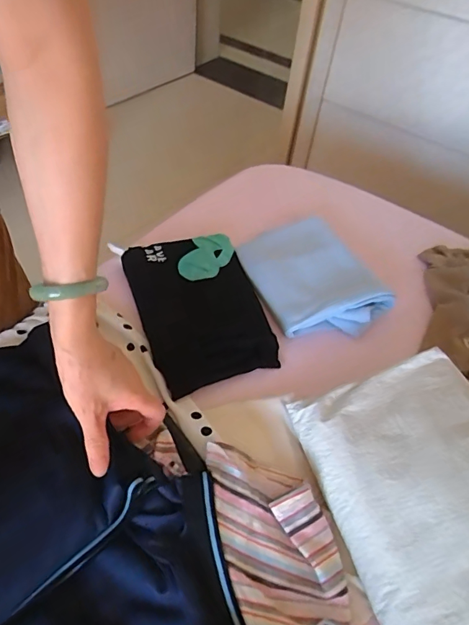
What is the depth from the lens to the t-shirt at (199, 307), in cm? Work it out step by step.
Edge pixels: (179, 240), (225, 380)
True size parallel to the image plane ≈ 20.0 cm
Size in pixels = √((225 - 179)² + (380 - 240)²) = 147 px
Focal length ≈ 450 px
Depth = focal length × true size / size in pixels = 450 × 20.0 / 147 = 61.2 cm
